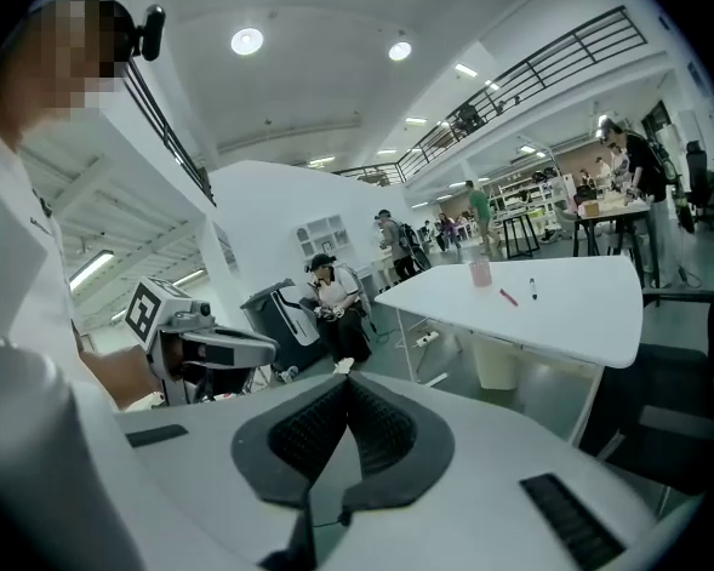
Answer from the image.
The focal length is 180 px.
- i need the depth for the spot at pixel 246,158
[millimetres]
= 5076
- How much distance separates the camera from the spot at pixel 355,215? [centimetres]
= 376.6
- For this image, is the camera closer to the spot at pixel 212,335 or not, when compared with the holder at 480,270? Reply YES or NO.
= YES
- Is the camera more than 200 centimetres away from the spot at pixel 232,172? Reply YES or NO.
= YES
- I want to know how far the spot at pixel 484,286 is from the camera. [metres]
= 0.714
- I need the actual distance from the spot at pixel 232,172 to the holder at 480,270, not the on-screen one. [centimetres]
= 415.5
